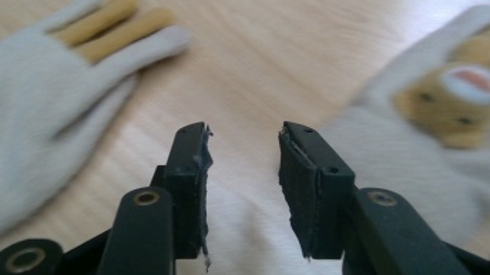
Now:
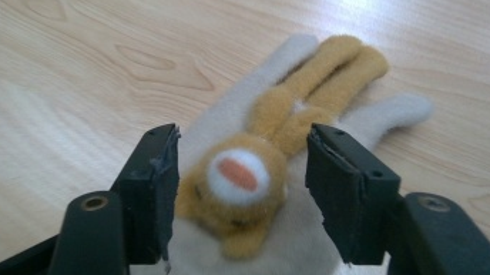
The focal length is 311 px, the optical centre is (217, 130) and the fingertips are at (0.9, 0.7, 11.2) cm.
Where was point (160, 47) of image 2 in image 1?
[353, 5]
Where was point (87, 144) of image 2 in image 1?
[306, 65]
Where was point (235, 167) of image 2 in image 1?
[473, 76]
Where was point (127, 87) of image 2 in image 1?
[331, 31]
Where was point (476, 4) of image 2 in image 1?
out of view
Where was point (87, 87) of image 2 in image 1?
[301, 26]
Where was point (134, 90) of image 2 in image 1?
[337, 34]
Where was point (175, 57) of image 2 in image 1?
[368, 14]
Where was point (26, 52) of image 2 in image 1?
out of view
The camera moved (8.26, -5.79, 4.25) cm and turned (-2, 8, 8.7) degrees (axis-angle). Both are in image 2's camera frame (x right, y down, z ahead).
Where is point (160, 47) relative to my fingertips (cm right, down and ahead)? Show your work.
Same point in image 1: (353, 5)
Lens distortion: small
Corrected for the turn = (353, 5) rotated by (2, -8, -8.7) degrees = (286, -17)
Parallax in x = 286 - 160 = 126 px
Pixels from centre = 286 - 217 = 69 px
Depth = (focal length · move right - pixels from centre · move ahead) / parallax = (311 · 8.26 - 69 · 4.25) / 126 = (2568.86 - 293.25) / 126 = 2275.61 / 126 = 18.1 cm
Right of the camera = (x - centre x) · depth / focal length = (160 - 217) · 18.1 / 311 = -3.3 cm
Down from the camera = (y - centre y) · depth / focal length = (47 - 130) · 18.1 / 311 = -4.8 cm
Offset = (right, down, depth) - fingertips = (-3.3, -4.8, 18.1) - (0.9, 0.7, 11.2) = (-4.2, -5.5, 6.9) cm
Would closing now pinch that exact spot? no
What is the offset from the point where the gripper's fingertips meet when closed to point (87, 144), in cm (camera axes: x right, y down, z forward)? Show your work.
Same point in image 1: (306, 65)
Lens distortion: small
Corrected for the turn = (306, 65) rotated by (2, -8, -8.7) degrees = (250, 46)
Parallax in x = 250 - 87 = 163 px
Pixels from centre = 250 - 217 = 33 px
Depth = (focal length · move right - pixels from centre · move ahead) / parallax = (311 · 8.26 - 33 · 4.25) / 163 = (2568.86 - 140.25) / 163 = 2428.61 / 163 = 14.9 cm
Right of the camera = (x - centre x) · depth / focal length = (87 - 217) · 14.9 / 311 = -6.2 cm
Down from the camera = (y - centre y) · depth / focal length = (144 - 130) · 14.9 / 311 = 0.7 cm
Offset = (right, down, depth) - fingertips = (-6.2, 0.7, 14.9) - (0.9, 0.7, 11.2) = (-7.1, 0.0, 3.7) cm
Would closing now pinch that exact spot? no
